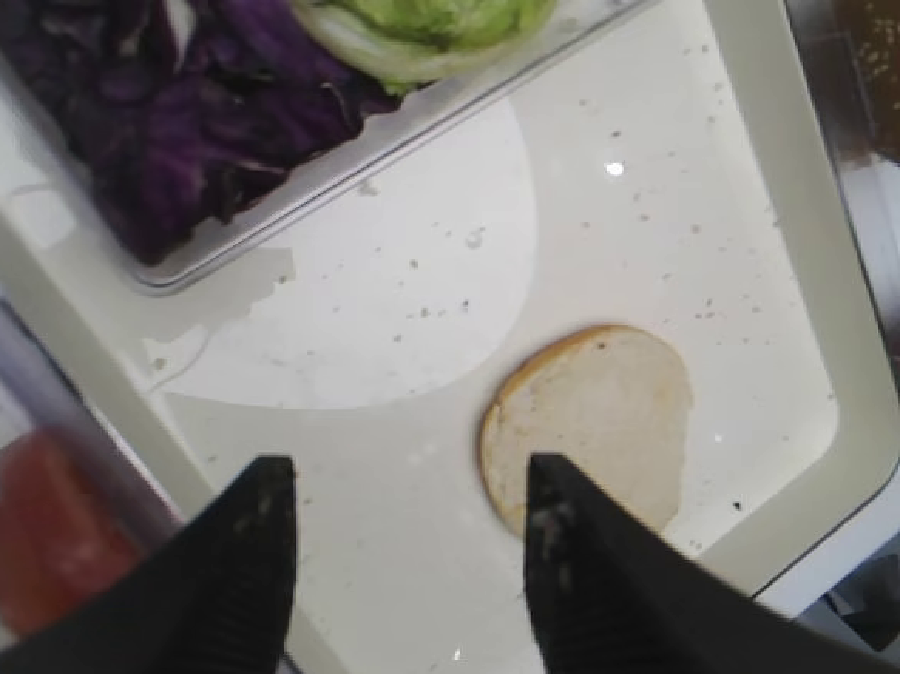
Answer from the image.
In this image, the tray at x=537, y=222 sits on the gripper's right.
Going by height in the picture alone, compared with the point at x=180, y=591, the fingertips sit higher.
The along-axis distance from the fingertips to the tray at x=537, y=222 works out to 152 millimetres.
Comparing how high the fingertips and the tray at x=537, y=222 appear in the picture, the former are lower.
